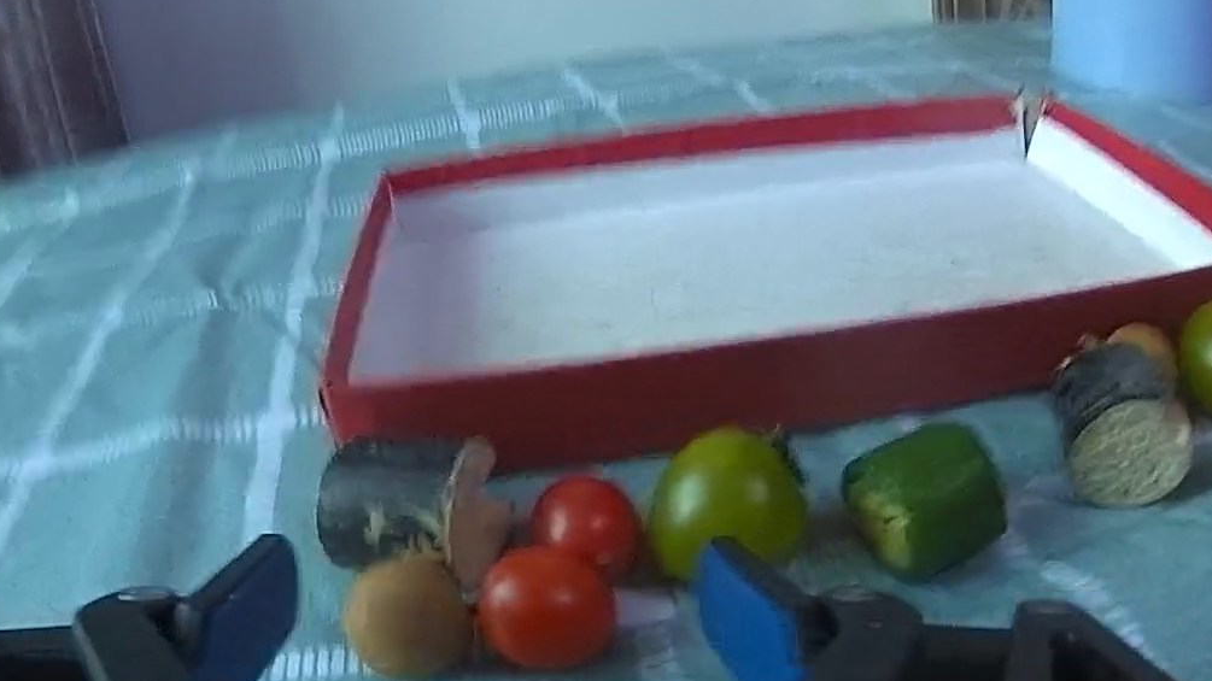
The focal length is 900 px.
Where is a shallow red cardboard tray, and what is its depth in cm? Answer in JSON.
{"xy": [622, 295], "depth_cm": 32.0}
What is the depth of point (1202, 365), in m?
0.197
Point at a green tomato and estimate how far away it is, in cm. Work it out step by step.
Pixel: (730, 481)
Opposite edges: (648, 515), (802, 483)
Span in pixels = √((802 - 648)² + (515 - 483)²) = 157 px
Physical span ≈ 3.4 cm
Distance = focal length × physical span / span in pixels = 900 × 3.4 / 157 = 19.5 cm
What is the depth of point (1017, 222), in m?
0.330
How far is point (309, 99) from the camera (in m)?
1.289
